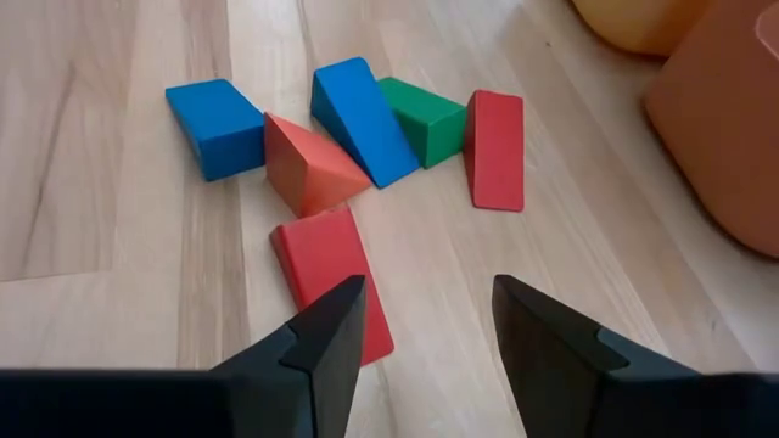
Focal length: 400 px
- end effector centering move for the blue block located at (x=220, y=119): left: 3.3 inches / up: 1.5 inches
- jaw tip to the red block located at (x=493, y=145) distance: 4.8 inches
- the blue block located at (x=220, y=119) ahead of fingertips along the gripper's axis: 2.9 inches
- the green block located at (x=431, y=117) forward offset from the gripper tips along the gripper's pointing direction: 4.2 inches
